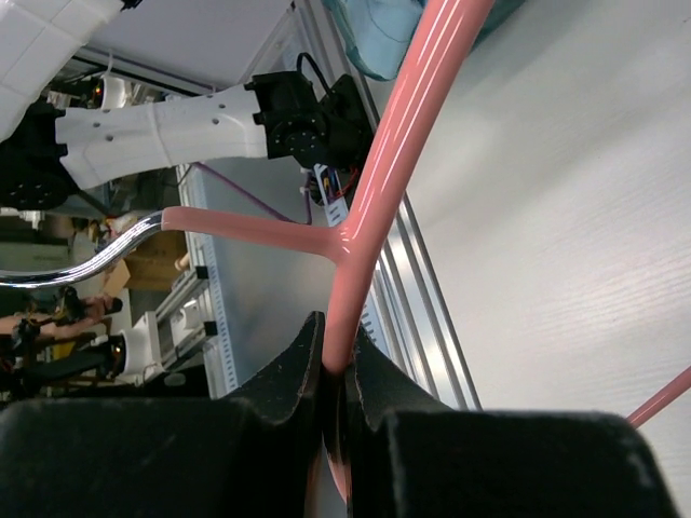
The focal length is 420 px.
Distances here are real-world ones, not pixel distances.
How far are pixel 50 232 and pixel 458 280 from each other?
4.904 m

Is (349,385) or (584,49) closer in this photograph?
(349,385)

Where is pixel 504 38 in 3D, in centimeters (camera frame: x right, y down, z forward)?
(15.3, -21.5, 40.2)

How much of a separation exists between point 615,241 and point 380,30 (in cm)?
26.0

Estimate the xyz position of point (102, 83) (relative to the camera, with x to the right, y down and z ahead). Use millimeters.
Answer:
(-695, -511, 1194)

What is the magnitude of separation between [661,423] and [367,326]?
30.4cm

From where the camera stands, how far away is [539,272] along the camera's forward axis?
0.372m

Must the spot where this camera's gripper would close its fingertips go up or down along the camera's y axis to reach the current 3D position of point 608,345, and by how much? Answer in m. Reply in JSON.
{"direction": "down", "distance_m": 0.045}

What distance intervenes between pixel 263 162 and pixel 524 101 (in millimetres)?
462

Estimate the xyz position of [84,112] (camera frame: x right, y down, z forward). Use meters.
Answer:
(-0.251, -0.144, 0.403)

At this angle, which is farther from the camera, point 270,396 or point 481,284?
point 481,284

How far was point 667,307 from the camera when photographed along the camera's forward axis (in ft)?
0.989

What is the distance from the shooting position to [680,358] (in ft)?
0.967

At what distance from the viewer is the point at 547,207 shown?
368 mm

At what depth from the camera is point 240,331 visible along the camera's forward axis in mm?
773

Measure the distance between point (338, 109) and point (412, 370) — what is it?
34.7 centimetres

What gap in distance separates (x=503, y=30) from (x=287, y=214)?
1.287ft

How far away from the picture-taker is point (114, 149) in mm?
403

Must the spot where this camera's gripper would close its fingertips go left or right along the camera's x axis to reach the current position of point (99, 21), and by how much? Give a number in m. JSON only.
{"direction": "left", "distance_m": 0.167}

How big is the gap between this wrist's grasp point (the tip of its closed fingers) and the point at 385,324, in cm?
36.2

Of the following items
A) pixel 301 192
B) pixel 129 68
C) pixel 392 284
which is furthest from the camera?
pixel 129 68

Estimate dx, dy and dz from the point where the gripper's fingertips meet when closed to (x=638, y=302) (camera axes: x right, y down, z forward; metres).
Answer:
(0.224, 0.010, 0.166)

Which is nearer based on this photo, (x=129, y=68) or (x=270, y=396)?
(x=270, y=396)

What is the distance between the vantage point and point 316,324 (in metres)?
0.125

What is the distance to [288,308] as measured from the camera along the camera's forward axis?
66.0 cm

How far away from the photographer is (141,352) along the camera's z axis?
3.200 feet

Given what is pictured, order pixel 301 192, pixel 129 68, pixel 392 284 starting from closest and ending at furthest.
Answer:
pixel 392 284
pixel 301 192
pixel 129 68
